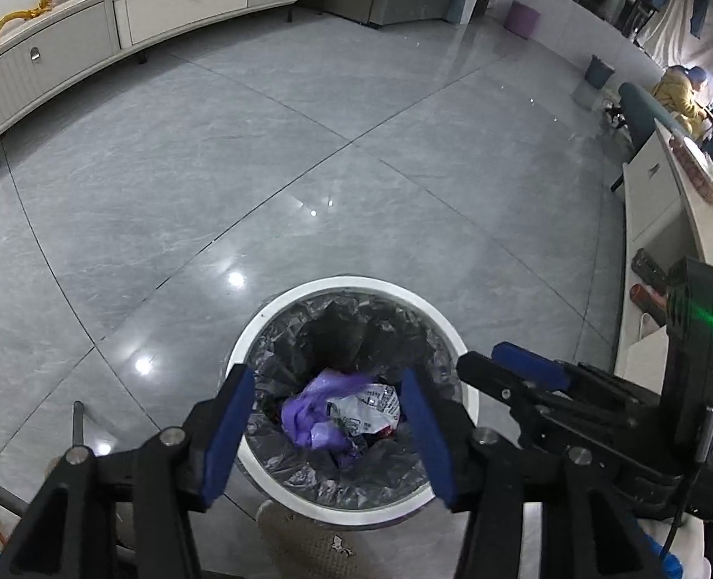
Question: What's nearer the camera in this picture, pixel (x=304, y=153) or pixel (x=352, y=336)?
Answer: pixel (x=352, y=336)

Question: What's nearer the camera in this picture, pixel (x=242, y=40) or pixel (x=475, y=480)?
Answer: pixel (x=475, y=480)

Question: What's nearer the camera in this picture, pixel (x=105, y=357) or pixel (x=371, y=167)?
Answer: pixel (x=105, y=357)

